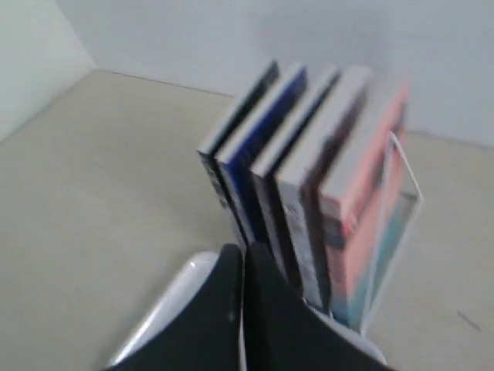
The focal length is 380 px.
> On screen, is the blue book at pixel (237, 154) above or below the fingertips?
In the photo, the blue book at pixel (237, 154) is above the fingertips.
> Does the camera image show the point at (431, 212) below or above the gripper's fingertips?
The point at (431, 212) appears above the gripper's fingertips in the camera image.
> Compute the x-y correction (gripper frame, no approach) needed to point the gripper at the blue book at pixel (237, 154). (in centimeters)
It's 0.4cm left and 3.1cm down.
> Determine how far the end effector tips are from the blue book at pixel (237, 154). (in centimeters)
The gap is 21.1cm.
